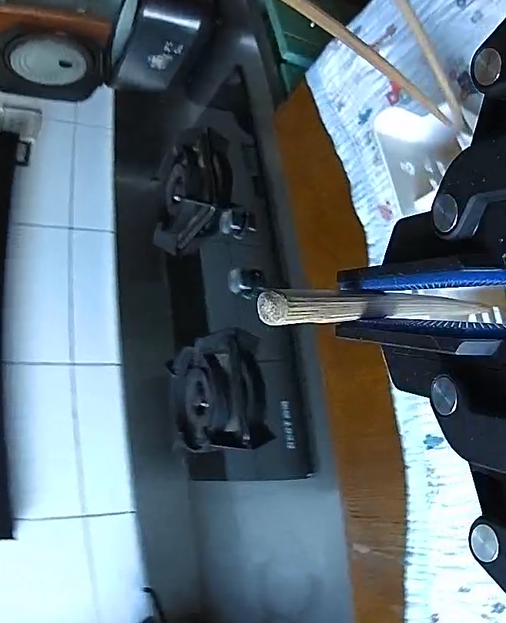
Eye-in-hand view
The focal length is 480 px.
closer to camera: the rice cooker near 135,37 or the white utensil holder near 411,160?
white utensil holder
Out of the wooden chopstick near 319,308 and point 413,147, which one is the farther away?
point 413,147
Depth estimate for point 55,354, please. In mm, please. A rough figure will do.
960
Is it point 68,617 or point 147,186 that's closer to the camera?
point 68,617
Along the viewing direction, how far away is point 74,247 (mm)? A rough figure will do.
1056
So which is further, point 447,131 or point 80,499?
point 80,499
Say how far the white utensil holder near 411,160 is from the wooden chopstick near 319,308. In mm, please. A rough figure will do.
268
